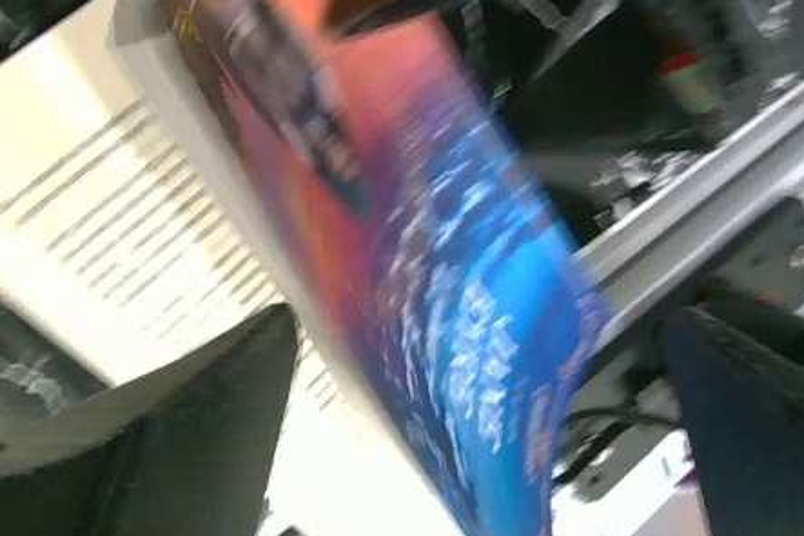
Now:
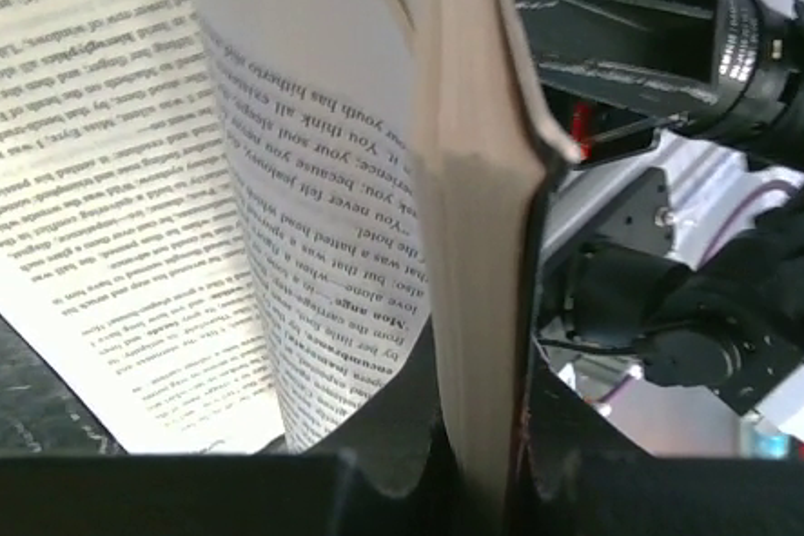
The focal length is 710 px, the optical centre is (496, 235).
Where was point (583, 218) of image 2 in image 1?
[696, 261]
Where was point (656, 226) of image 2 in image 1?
[791, 267]
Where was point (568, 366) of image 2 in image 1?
[677, 430]
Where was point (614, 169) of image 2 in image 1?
[741, 200]
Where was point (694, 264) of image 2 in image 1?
out of view
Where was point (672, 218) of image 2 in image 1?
out of view
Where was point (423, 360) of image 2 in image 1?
on the gripper
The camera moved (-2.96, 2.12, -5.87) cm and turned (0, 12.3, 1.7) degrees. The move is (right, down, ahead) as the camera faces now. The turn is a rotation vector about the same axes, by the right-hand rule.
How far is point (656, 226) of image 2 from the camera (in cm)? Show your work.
In image 1: (791, 267)
Lens distortion: small
With the camera's turn undone = (791, 267) rotated by (0, -12.3, -1.7) degrees = (625, 259)
Parallax in y = 259 − 226 = 33 px
Pixels from centre = 259 − 235 = 24 px
Depth = (focal length × move down − pixels from centre × move ahead) ÷ parallax = (710 × 2.12 − 24 × (-5.87)) ÷ 33 = (1505.2 − (-140.88)) ÷ 33 = 1646.08 ÷ 33 = 49.9 cm
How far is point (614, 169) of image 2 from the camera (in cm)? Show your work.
In image 1: (741, 200)
Lens distortion: small
With the camera's turn undone = (741, 200) rotated by (0, -12.3, -1.7) degrees = (579, 197)
Parallax in x = 579 − 614 = -35 px
Pixels from centre = 579 − 496 = 83 px
Depth = (focal length × move right − pixels from centre × move ahead) ÷ parallax = (710 × (-2.96) − 83 × (-5.87)) ÷ (-35) = (-2101.6 − (-487.21)) ÷ (-35) = -1614.39 ÷ (-35) = 46.1 cm
